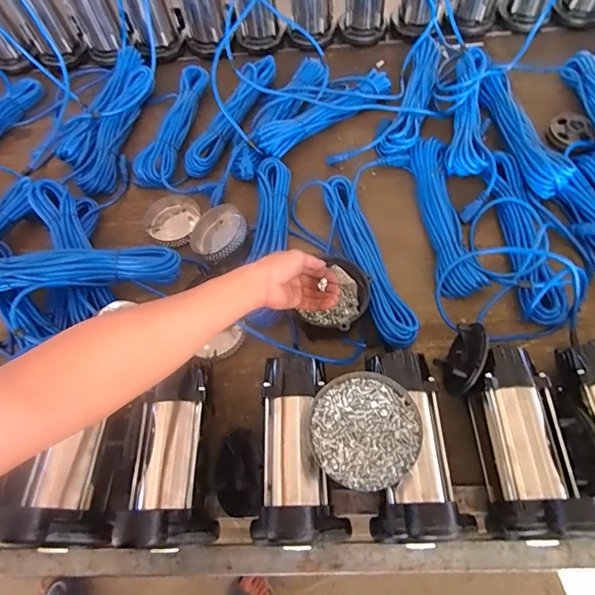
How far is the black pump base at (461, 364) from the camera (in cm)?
61.6
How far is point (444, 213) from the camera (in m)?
0.747
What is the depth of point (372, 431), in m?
0.512
